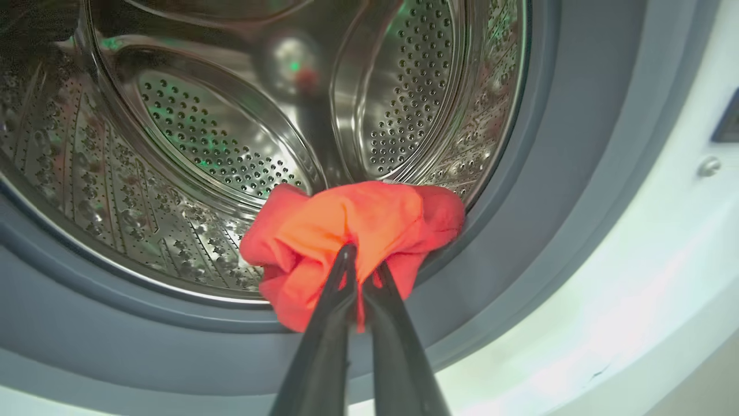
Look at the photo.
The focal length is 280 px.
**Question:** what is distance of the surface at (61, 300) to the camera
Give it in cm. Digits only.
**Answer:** 16.3

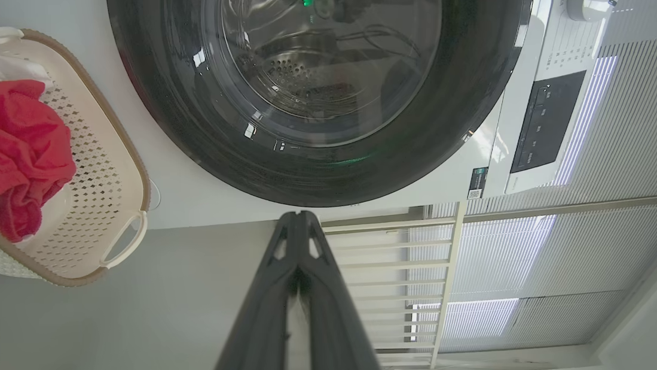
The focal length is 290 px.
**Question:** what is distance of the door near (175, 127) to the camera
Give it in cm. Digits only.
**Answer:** 37.5

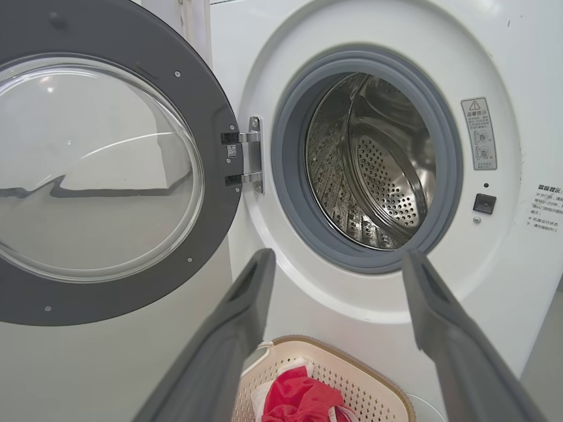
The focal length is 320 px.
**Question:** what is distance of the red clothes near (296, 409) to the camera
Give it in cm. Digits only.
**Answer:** 46.7

